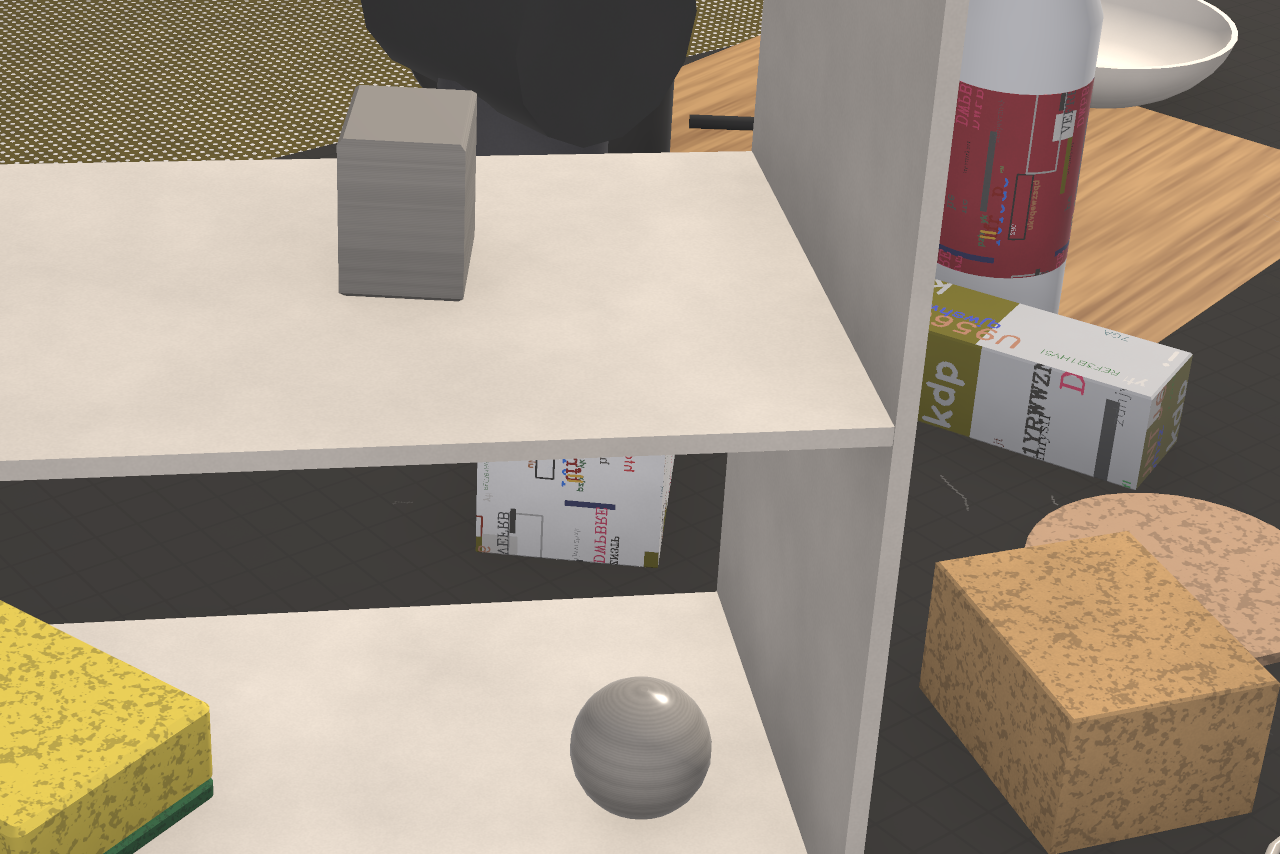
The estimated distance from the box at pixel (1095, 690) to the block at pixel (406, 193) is 239 mm.
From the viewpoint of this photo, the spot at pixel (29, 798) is 611 mm away.
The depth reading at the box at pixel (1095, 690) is 660 mm.
